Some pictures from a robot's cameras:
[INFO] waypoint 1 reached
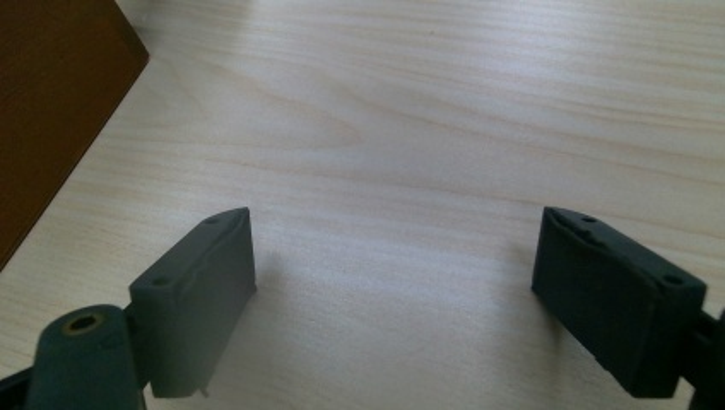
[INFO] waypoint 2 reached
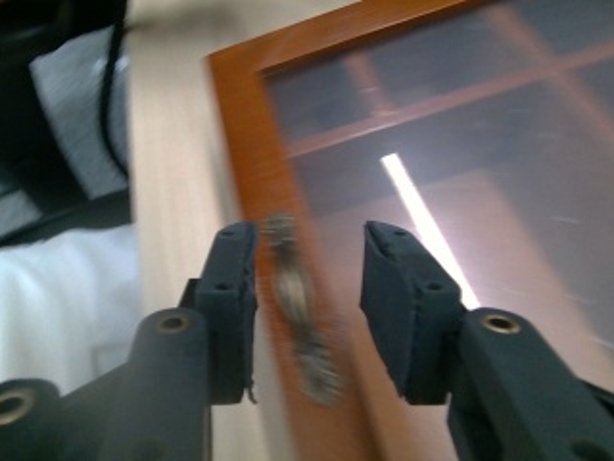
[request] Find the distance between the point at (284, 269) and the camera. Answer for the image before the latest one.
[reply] 10.6 cm
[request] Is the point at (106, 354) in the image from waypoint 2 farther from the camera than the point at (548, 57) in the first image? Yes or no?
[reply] yes
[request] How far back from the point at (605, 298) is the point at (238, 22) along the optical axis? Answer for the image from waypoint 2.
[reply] 13.5 cm
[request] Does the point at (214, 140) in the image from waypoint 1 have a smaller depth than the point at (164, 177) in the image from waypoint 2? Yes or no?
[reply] yes
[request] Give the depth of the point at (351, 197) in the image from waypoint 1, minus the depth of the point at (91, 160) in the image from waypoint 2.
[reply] -107.3 cm
